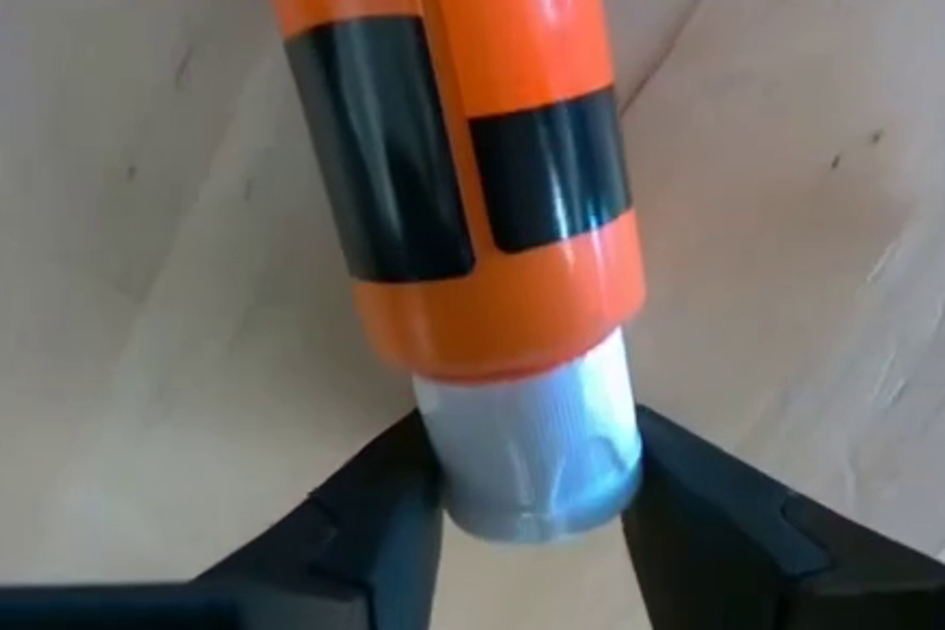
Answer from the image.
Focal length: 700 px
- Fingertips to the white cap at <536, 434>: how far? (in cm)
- around 3.0 cm
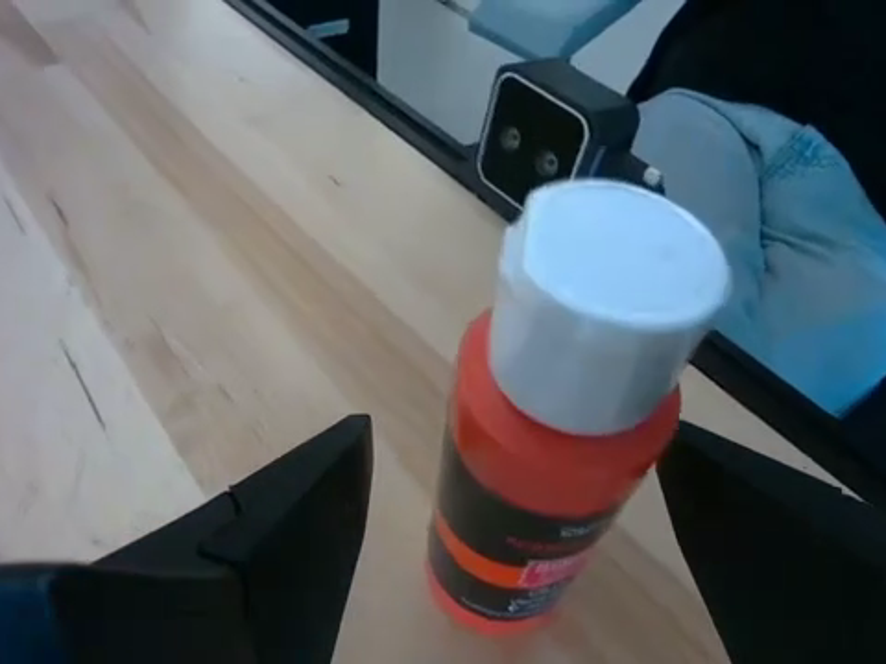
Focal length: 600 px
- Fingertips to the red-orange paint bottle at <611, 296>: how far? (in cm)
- around 5.0 cm
